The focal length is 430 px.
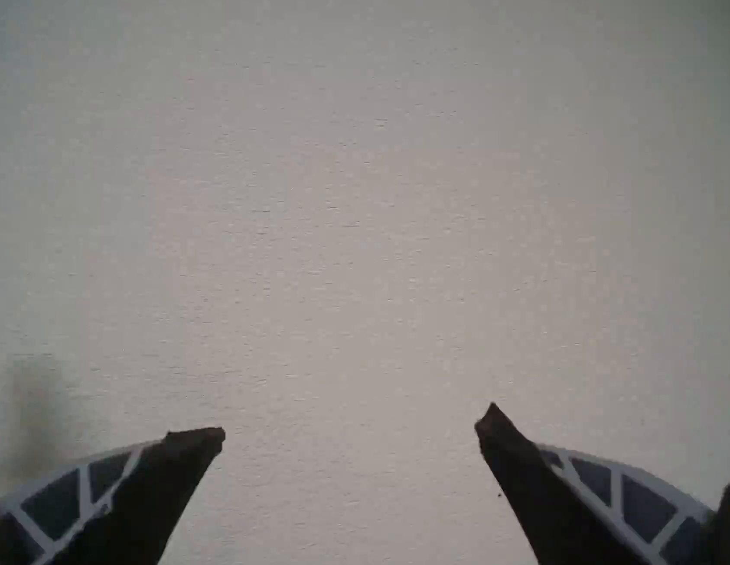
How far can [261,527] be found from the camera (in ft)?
0.881

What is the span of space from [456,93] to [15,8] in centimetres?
40.2

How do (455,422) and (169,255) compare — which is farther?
(455,422)

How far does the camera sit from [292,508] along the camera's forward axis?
0.908 feet

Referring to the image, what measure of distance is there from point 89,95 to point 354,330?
275mm

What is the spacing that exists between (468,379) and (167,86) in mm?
333

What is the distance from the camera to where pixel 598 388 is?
0.361m

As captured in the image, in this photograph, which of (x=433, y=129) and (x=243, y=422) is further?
(x=433, y=129)

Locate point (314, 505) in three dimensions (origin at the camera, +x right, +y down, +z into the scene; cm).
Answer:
(-3.5, 15.7, 28.1)

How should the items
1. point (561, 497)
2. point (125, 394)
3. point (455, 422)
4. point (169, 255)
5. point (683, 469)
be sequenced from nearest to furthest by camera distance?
1. point (561, 497)
2. point (125, 394)
3. point (169, 255)
4. point (455, 422)
5. point (683, 469)

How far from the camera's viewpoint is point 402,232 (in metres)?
0.343

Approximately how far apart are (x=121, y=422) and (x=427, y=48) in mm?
403

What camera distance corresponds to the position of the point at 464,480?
1.025ft

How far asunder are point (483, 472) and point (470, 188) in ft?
0.774

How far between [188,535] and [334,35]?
16.35 inches

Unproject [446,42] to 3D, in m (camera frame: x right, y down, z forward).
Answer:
(0.078, -0.228, 0.397)

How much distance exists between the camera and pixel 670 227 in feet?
1.397

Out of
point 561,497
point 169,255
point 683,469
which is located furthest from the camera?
point 683,469

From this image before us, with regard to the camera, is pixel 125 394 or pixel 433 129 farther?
pixel 433 129

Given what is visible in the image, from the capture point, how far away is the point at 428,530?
297 millimetres

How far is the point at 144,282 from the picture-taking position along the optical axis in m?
0.285

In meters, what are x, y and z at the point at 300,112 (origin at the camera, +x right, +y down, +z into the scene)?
(-0.051, -0.139, 0.343)

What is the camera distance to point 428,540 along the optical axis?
0.968 ft
